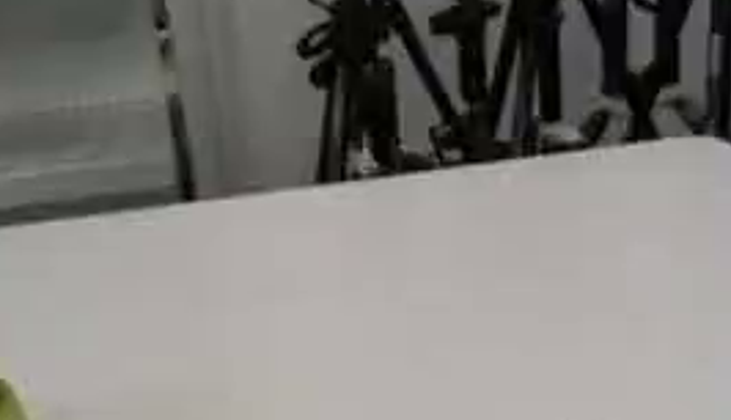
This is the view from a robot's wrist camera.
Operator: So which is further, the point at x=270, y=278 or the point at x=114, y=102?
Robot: the point at x=114, y=102
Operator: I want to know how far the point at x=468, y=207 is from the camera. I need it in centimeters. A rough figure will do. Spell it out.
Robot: sixty-four centimetres
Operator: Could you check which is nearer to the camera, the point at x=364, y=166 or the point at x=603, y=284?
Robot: the point at x=603, y=284
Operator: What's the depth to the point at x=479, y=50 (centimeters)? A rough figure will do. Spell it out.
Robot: one hundred twenty-six centimetres
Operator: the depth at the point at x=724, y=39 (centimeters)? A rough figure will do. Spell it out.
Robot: one hundred thirty centimetres
